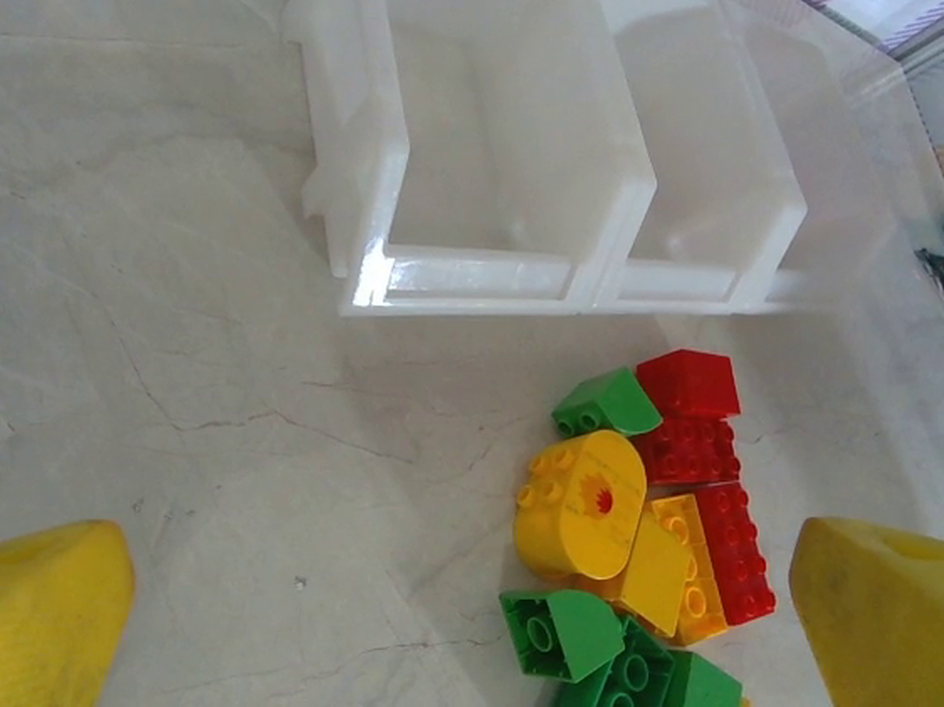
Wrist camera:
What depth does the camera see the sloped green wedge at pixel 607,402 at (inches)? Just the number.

11.6

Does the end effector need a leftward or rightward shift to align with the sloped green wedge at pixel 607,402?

right

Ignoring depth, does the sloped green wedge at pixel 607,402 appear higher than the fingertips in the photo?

yes

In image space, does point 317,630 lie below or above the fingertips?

below

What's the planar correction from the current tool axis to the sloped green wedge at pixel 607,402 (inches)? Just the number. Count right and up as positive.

(2.7, -3.7)

